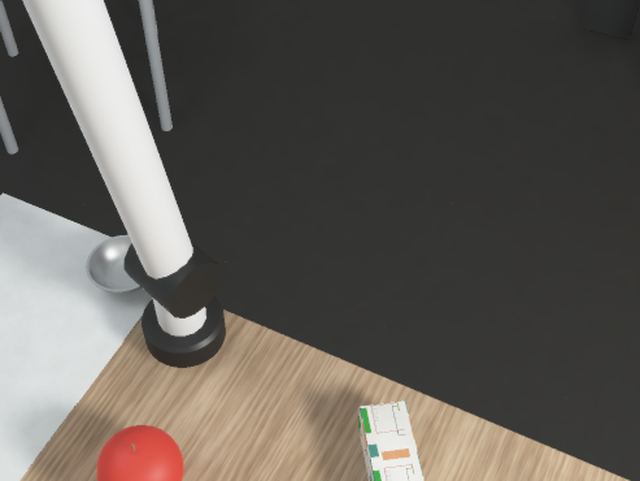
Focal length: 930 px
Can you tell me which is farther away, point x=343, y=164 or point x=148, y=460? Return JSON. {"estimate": "point x=343, y=164"}
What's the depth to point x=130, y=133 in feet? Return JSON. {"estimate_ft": 2.3}
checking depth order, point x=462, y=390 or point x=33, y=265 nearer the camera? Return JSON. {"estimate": "point x=33, y=265"}
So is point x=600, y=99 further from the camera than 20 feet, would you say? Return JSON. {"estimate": false}
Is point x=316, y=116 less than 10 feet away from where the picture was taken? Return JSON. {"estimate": true}
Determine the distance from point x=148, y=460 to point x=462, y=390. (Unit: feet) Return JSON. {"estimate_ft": 3.6}
